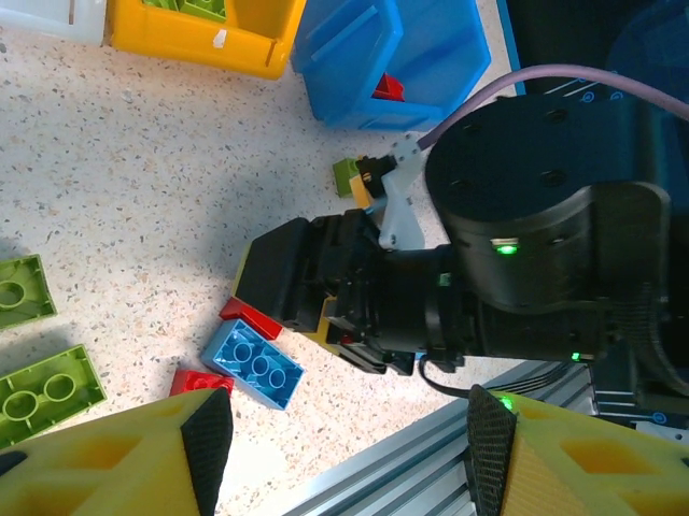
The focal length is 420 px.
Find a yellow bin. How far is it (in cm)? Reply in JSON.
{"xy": [250, 43], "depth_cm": 29.0}
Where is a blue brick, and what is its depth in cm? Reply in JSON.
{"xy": [238, 352], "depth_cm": 27.3}
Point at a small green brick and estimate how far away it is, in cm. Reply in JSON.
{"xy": [46, 392], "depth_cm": 19.9}
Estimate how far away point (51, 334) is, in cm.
22.0
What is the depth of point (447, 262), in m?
0.207
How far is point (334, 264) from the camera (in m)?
0.210
